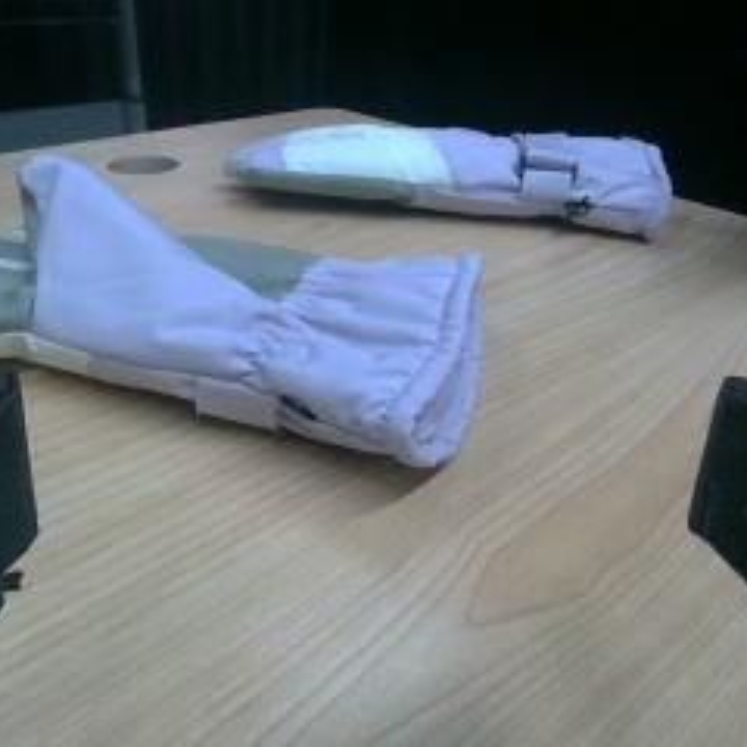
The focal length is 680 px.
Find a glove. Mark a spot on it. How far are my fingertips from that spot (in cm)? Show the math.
Where the fingertips would meet: pixel (356, 418), depth: about 11.4 cm
Glove: pixel (586, 178), depth: about 36.6 cm
Forward = object depth - fingertip depth = 36.6 - 11.4 = 25.2 cm
Right of the fingertips: about 14.7 cm
Down from the fingertips: about -11.4 cm
Distance = sqrt(forward^2 + right^2 + down^2) = sqrt(25.2^2 + 14.7^2 + (-11.4)^2) = 31.3 cm
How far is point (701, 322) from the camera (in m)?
0.29
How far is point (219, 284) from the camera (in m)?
0.23
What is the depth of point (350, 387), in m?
0.18
